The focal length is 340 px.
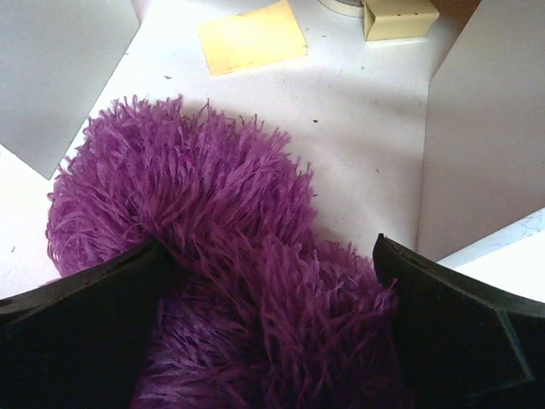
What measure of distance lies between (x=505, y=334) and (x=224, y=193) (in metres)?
0.107

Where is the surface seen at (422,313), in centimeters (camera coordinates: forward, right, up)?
(10.1, 4.6, -3.3)

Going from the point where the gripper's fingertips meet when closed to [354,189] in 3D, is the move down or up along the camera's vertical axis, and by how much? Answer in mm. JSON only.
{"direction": "up", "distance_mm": 27}

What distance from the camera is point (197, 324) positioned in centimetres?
12.1

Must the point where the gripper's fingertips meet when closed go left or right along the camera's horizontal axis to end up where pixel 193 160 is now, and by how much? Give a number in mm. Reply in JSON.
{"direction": "left", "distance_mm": 34}

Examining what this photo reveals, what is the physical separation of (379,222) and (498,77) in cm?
9.6

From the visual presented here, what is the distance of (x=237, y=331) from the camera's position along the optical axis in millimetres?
118

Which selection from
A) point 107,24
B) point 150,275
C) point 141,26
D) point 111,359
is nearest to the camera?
point 111,359

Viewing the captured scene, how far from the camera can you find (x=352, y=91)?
24.7 cm

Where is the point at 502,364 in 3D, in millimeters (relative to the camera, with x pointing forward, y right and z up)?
(67, 46, -32)

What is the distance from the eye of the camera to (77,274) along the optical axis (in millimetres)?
98

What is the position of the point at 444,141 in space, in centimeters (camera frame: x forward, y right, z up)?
(19.3, 10.0, 3.7)

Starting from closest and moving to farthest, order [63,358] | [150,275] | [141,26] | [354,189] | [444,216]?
[63,358] < [150,275] < [444,216] < [354,189] < [141,26]

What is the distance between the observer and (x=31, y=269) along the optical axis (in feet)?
0.621

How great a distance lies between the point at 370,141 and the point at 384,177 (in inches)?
1.14

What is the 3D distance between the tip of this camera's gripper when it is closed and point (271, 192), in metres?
0.024

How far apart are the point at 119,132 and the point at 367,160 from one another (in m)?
0.151

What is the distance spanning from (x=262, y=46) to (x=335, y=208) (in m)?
0.141

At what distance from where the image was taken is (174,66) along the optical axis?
254 millimetres

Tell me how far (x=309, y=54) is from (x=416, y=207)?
0.144m

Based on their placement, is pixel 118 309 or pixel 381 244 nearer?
pixel 118 309

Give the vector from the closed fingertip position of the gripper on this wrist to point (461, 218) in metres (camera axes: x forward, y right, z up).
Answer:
(0.005, 0.090, 0.011)

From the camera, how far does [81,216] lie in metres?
0.141

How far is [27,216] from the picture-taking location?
7.96 inches

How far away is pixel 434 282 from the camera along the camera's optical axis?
94 mm

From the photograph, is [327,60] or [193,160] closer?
[193,160]

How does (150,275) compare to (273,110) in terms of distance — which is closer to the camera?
(150,275)
